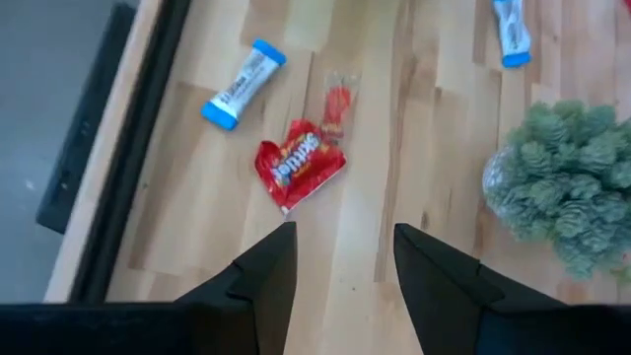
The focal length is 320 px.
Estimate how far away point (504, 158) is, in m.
0.29
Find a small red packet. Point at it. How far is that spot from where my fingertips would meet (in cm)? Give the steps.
Where the fingertips would meet: pixel (347, 236), depth ≈ 11.0 cm
Small red packet: pixel (297, 166), depth ≈ 29.1 cm
Forward = object depth − fingertip depth = 29.1 − 11.0 = 18.1 cm
Right of the fingertips ≈ -2.9 cm
Down from the fingertips ≈ -3.2 cm
Straight-line distance = √(forward² + right² + down²) = √(18.1² + (-2.9)² + (-3.2)²) = 18.6 cm
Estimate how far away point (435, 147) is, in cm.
34.8
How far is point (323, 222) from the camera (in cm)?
30.7
